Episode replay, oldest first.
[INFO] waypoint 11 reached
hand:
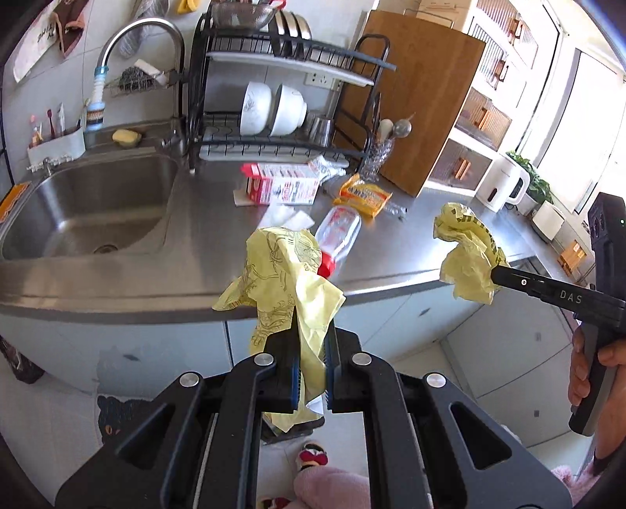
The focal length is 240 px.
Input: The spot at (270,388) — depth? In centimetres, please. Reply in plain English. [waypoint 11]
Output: The spot at (270,388) sits 6.7 cm from the camera.
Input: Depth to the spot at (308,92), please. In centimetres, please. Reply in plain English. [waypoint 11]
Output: The estimated depth of the spot at (308,92) from the camera is 62.1 cm.
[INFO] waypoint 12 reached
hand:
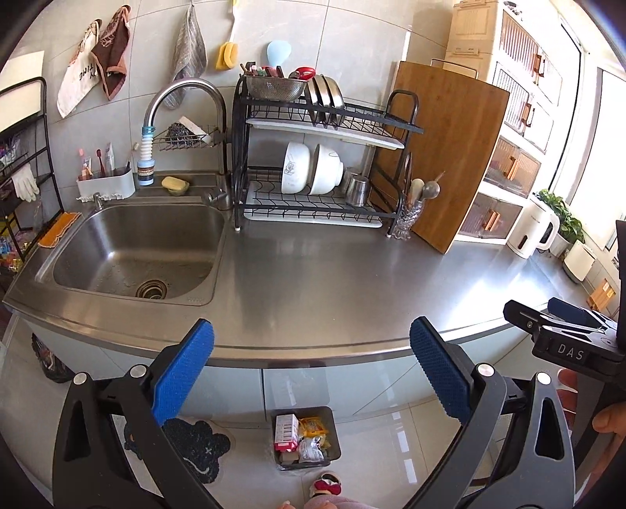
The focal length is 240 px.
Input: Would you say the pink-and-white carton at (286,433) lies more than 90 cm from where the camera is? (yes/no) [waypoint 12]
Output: no
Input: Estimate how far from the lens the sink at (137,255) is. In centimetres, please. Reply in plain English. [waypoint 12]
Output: The z-distance from the camera to the sink at (137,255) is 71.3 cm.
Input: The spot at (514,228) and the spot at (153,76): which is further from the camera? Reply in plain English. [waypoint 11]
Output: Between the spot at (514,228) and the spot at (153,76), the more distant from the lens is the spot at (514,228).
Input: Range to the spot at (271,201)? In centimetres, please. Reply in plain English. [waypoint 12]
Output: The spot at (271,201) appears at a camera distance of 62.6 cm.
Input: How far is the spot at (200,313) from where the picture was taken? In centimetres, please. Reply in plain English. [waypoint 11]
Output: Along the camera's viewing axis, the spot at (200,313) is 26.6 cm out.
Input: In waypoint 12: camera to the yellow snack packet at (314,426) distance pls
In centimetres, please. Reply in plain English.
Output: The yellow snack packet at (314,426) has a depth from the camera of 62.8 cm.
